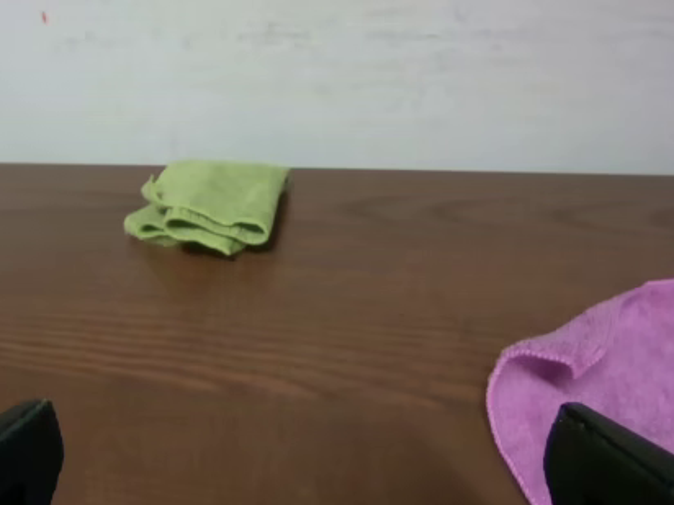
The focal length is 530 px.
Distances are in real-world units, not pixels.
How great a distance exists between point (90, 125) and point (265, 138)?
0.757ft

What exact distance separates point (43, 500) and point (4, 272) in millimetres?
432

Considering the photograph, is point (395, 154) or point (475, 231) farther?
point (395, 154)

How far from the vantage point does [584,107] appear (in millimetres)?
596

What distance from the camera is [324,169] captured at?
0.63 m

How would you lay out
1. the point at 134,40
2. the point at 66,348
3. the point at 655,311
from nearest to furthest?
1. the point at 66,348
2. the point at 655,311
3. the point at 134,40

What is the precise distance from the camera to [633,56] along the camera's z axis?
56.5 cm

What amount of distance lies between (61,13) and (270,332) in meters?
0.48

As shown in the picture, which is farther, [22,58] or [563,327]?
[22,58]

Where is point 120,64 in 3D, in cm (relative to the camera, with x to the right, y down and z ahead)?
(-26.1, -22.6, 61.5)

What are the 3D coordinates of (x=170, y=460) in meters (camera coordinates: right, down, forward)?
(-0.092, 0.115, 0.288)

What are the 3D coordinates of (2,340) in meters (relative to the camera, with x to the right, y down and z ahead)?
(-0.244, 0.065, 0.370)

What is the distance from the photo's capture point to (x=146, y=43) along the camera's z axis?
0.60 meters

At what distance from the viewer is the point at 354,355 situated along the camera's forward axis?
358mm

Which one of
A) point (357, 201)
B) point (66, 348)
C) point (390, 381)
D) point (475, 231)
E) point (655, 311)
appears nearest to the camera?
point (390, 381)

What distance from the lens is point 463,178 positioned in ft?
1.96

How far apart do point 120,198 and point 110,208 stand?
23 millimetres

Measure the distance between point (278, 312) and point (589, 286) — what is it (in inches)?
9.46

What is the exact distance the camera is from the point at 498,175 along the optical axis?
605 millimetres

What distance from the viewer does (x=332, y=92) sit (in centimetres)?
61.0

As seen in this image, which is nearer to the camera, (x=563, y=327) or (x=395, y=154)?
(x=563, y=327)

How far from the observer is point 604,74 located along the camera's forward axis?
577mm

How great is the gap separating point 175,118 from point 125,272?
0.890 ft
